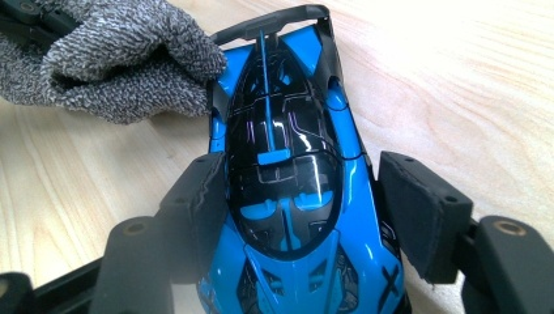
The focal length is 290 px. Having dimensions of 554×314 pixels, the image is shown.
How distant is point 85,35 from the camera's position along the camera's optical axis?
108 mm

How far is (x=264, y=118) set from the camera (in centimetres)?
11.3

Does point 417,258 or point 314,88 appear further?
point 314,88

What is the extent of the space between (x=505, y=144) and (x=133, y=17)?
6.29 inches

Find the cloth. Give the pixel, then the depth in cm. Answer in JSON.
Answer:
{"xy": [118, 59], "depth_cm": 11.4}

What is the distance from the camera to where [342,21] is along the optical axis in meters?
0.180

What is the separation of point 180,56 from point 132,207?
0.080 m

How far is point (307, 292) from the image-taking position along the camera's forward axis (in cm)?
8.4

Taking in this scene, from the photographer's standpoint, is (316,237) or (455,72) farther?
(455,72)

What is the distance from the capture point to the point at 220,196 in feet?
0.277

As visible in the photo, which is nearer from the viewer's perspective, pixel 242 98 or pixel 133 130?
pixel 242 98

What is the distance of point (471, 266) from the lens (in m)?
0.061

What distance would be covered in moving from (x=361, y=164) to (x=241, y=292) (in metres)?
0.055

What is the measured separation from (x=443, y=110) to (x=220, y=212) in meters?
0.112

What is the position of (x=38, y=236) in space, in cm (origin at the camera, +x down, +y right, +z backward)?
(4.3, -12.8, -15.2)

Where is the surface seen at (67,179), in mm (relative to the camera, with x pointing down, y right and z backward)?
(14, -125, -169)

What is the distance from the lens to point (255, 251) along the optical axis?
93mm

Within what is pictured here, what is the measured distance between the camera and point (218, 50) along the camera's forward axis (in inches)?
5.33
